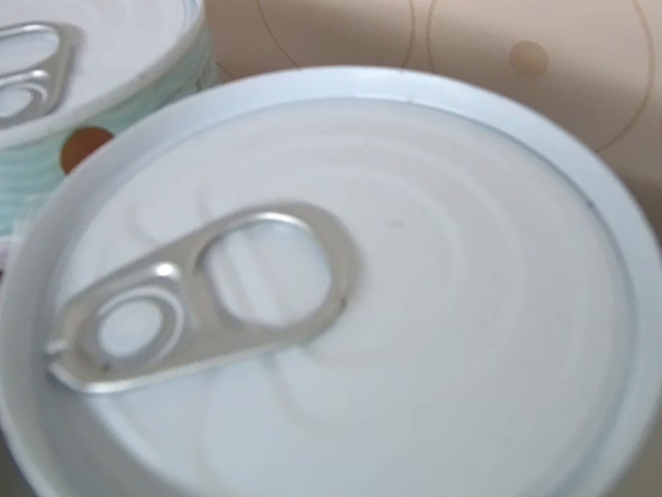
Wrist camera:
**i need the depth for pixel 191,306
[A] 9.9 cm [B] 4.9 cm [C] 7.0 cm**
C

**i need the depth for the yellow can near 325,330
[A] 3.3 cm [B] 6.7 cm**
B

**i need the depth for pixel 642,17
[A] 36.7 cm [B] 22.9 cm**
B

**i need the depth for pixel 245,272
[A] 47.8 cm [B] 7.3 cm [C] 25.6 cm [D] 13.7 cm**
B

